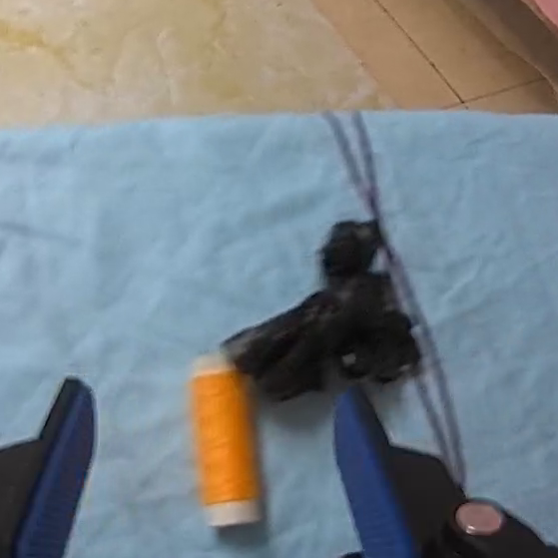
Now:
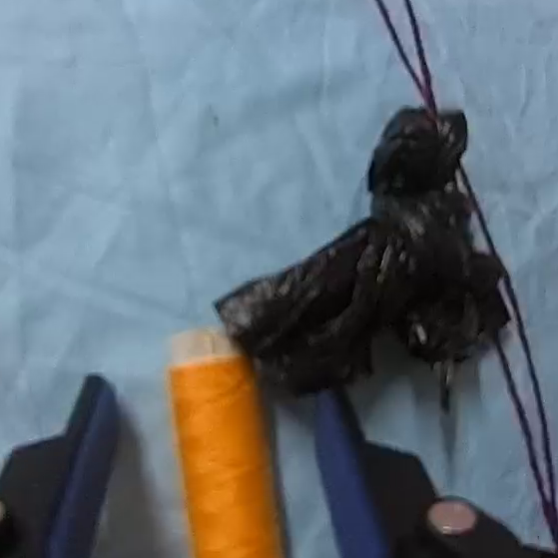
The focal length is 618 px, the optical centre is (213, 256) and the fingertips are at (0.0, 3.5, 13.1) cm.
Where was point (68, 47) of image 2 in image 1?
[129, 179]
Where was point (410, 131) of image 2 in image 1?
[342, 235]
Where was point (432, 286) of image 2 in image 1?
[359, 333]
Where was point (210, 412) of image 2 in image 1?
[214, 402]
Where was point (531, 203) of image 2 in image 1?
[450, 278]
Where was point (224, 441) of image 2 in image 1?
[221, 420]
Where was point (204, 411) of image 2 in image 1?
[211, 402]
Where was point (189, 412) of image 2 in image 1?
[202, 403]
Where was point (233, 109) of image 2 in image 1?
[236, 221]
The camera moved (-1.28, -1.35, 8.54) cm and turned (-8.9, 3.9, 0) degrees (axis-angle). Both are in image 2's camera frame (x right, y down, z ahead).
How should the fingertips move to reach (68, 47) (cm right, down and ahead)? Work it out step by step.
Match in image 1: (129, 179)
Lens distortion: too large to triangulate
Depth: about 15.2 cm
Right of the camera: about -3.8 cm
Down from the camera: about -5.5 cm
Offset = (right, down, depth) - fingertips = (-3.8, -5.5, 15.2) - (0.0, 3.5, 13.1) = (-3.8, -9.0, 2.1) cm
If I closed now, would that point be between the fingertips? no
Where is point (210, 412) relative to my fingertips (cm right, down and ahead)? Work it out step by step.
Match in image 1: (214, 402)
Lens distortion: small
Corrected for the turn = (214, 402) rotated by (8.9, -3.9, 0) degrees = (172, 304)
Disparity in y = 304 - 412 = -108 px
Pixels from centre = 304 - 256 = 48 px
Depth = (focal length * move down - pixels from centre * move ahead) / disparity = (618 * (-1.35) - 48 * 8.54) / (-108) = (-834.3 - 409.92) / (-108) = -1244.22 / (-108) = 11.5 cm
Right of the camera = (x - centre x) * depth / focal length = (210 - 213) * 11.5 / 618 = -0.1 cm
Down from the camera = (y - centre y) * depth / focal length = (412 - 256) * 11.5 / 618 = 2.9 cm
Offset = (right, down, depth) - fingertips = (-0.1, 2.9, 11.5) - (0.0, 3.5, 13.1) = (-0.1, -0.6, -1.6) cm
If I closed now, would that point be between the fingertips? yes
